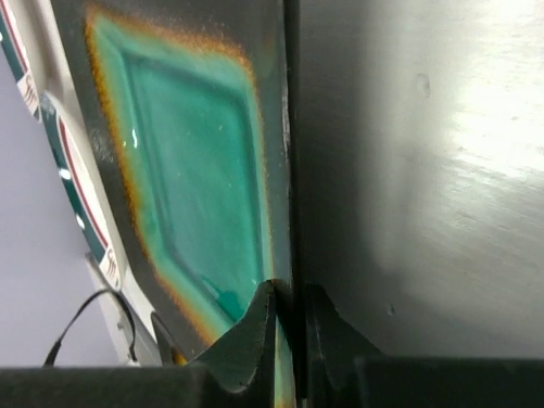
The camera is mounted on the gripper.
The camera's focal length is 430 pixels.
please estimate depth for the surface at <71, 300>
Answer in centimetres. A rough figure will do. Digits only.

78

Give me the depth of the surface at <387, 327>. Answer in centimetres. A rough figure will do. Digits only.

12

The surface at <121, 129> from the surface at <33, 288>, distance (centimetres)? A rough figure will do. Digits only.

62

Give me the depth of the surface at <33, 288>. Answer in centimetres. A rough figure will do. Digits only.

74

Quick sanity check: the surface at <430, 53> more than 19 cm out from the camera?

no

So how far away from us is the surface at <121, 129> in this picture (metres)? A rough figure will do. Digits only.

0.24

